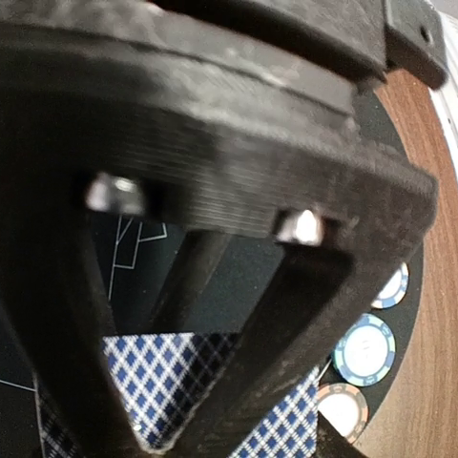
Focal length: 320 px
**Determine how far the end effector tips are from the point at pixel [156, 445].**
approx 40 mm

